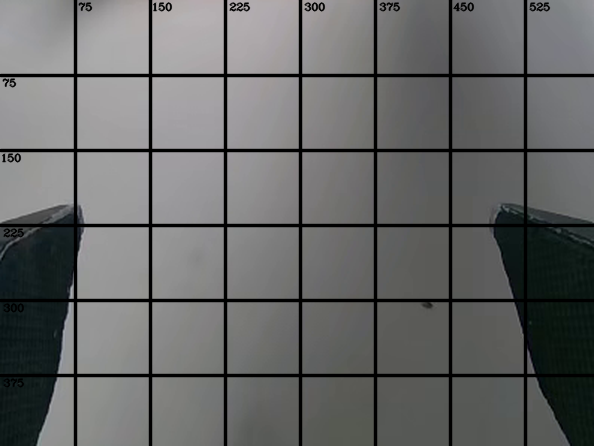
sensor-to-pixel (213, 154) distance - 0.18 m
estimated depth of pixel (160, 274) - 0.15 m
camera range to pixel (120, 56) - 0.20 m
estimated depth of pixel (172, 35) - 0.21 m
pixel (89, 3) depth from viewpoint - 0.21 m
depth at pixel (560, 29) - 0.23 m
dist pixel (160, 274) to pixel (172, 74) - 0.08 m
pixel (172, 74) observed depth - 0.20 m
